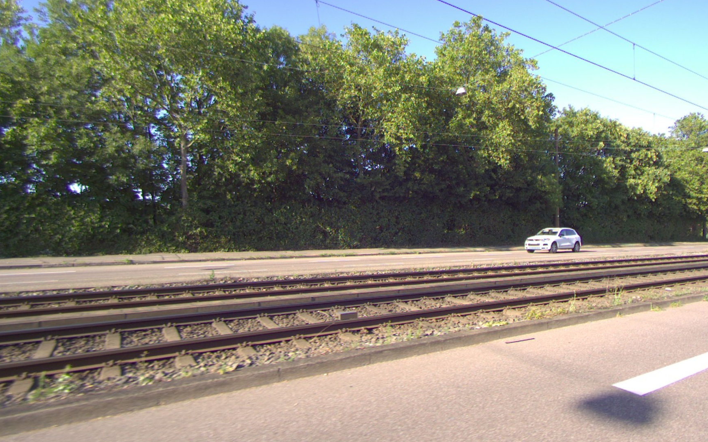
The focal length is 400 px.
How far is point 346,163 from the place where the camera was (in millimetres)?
31815

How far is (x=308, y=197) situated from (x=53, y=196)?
15510 mm

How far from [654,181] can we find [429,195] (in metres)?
33.5

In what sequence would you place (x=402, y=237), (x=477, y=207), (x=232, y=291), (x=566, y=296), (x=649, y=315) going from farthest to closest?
(x=477, y=207) > (x=402, y=237) > (x=232, y=291) > (x=566, y=296) > (x=649, y=315)

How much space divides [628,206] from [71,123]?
5584 cm

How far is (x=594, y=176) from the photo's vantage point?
1795 inches

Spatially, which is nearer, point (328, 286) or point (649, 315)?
point (649, 315)

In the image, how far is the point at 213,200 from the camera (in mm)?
26957

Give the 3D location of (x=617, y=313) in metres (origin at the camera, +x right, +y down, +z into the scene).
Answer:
(4.42, 1.50, 6.59)

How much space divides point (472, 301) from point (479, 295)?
75 centimetres

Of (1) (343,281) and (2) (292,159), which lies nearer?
(1) (343,281)

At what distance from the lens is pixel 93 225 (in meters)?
21.0

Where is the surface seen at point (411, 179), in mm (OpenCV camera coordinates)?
(4421, -3009, 30489)

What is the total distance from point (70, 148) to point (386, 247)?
735 inches

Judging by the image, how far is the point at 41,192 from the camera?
24.6 metres

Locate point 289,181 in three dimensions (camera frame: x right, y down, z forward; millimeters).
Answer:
(-4717, -2748, 29491)

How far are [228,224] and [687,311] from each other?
22.1m

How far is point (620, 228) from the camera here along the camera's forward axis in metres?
49.2

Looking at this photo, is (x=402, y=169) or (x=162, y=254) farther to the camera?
(x=402, y=169)

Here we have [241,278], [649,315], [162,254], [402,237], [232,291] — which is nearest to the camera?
[649,315]

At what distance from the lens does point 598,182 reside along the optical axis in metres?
45.4

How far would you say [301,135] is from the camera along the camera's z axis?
26104 millimetres

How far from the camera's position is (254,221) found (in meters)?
25.7
